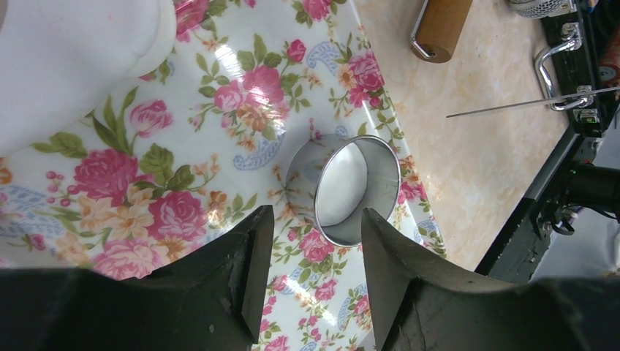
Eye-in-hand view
lens-to-small wooden roller distance = 23.0 centimeters.
sideways move to the small wooden roller = Right 9.2 centimeters.
depth to the floral tray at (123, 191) = 15.5 centimeters.
